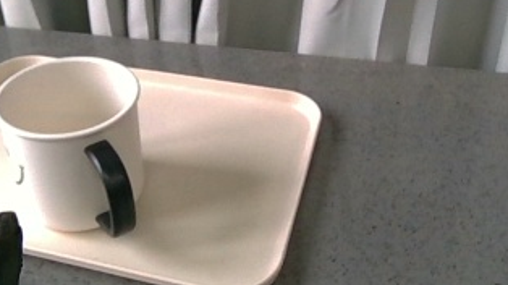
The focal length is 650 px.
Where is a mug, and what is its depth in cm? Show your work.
Pixel: (65, 114)
Edge pixels: (62, 59), (72, 230)
Apparent size = √((72 - 62)² + (230 - 59)²) = 171 px
Real size ≈ 11.9 cm
Distance from the camera = focal length × real size / apparent size = 650 × 11.9 / 171 = 45.2 cm
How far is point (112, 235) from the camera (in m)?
0.399
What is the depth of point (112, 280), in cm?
40.0
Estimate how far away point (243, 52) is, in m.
0.651
